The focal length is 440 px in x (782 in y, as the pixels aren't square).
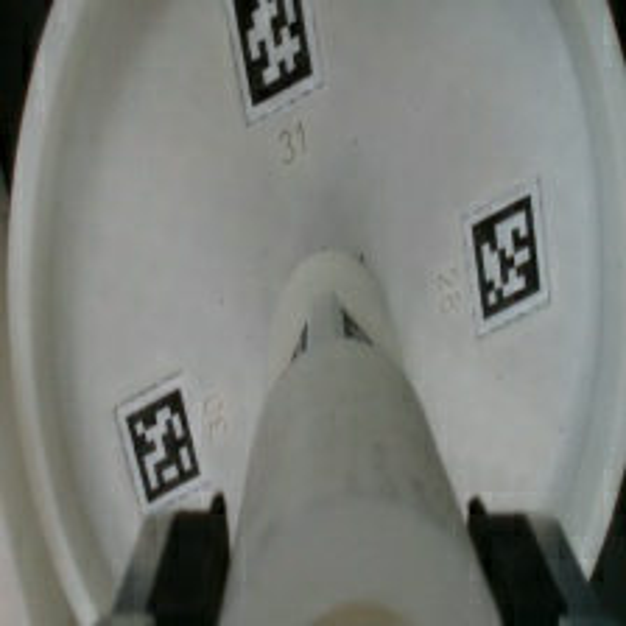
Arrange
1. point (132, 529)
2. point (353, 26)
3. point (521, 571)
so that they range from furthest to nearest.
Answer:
point (132, 529)
point (353, 26)
point (521, 571)

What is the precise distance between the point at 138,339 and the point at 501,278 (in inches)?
4.92

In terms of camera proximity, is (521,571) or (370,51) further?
(370,51)

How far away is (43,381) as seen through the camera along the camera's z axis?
0.145 m

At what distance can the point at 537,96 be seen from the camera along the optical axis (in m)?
0.141

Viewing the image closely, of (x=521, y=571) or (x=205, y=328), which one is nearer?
(x=521, y=571)

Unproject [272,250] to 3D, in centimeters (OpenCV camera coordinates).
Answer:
(-1.5, -1.1, 14.8)

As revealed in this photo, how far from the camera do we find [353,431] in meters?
0.073

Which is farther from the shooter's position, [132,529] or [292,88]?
[132,529]

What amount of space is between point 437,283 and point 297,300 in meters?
0.049

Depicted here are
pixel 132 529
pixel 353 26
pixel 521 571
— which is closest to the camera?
pixel 521 571

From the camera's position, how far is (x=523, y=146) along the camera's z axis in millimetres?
144

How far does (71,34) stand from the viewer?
0.126 meters

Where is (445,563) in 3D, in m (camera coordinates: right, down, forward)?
(0.018, 0.020, 0.062)

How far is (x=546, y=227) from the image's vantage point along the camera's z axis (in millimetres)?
148

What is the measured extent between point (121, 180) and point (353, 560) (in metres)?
0.115

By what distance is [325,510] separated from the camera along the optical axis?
6.4 centimetres

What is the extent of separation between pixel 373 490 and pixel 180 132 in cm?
10.4

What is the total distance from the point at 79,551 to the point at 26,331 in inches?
1.86

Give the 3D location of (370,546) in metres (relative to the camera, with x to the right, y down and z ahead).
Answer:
(0.007, 0.019, 0.062)

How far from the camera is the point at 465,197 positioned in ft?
0.480

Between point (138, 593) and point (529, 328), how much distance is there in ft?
0.433

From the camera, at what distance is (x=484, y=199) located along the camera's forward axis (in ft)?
0.481
